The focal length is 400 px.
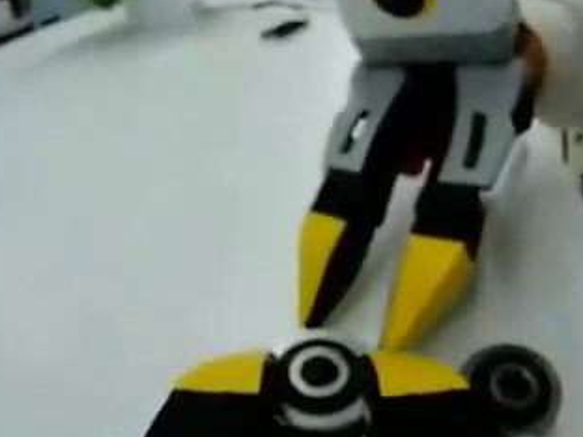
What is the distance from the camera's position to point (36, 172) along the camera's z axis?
10.72 inches

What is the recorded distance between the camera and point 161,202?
23.8 centimetres

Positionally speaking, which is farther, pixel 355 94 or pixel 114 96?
pixel 114 96

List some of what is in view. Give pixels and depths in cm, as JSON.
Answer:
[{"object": "wheel", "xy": [318, 381], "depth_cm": 12.4}]

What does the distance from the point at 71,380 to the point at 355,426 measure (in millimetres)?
115

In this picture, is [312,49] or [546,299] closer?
[546,299]

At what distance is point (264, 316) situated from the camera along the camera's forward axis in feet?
0.56

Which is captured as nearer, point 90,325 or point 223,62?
point 90,325

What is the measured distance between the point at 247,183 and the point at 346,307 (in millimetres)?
112

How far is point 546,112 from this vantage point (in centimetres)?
19.8

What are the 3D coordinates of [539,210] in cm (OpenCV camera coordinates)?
(15.4, -0.1, 21.5)

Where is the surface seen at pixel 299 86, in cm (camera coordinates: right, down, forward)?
(0.8, -13.1, 38.2)

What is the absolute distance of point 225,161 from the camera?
0.27 m

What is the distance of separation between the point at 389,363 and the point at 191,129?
263 millimetres

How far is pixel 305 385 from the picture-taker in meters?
0.12

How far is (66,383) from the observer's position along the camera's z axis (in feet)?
0.45

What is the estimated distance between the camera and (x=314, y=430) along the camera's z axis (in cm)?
11.3

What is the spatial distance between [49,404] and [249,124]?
25.4cm
